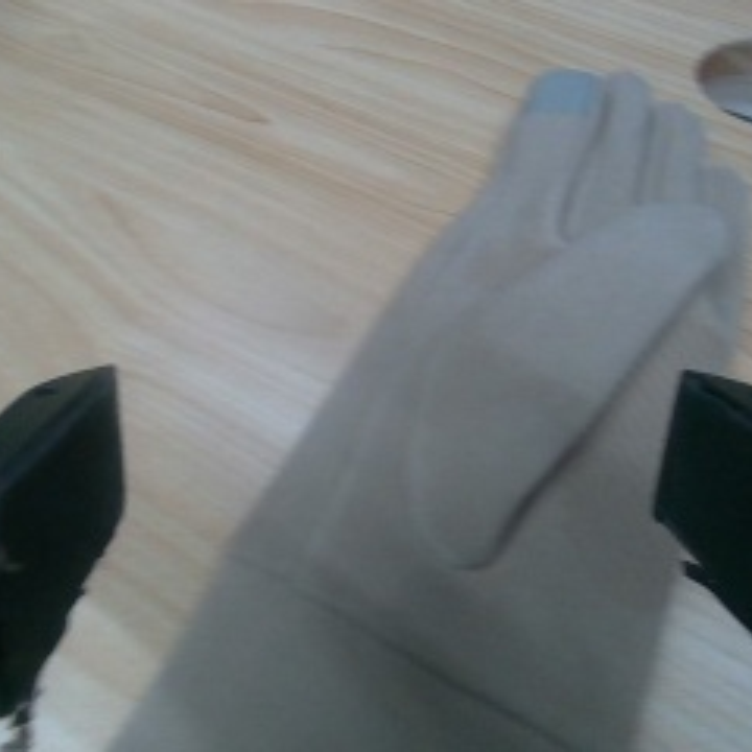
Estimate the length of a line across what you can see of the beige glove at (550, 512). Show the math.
True size ≈ 8.7 cm
Edges: (337, 390), (672, 582)
Size in the image = √((672 − 337)² + (582 − 390)²) = 386 px
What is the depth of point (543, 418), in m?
0.153
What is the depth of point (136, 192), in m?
0.224
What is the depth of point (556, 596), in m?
0.140
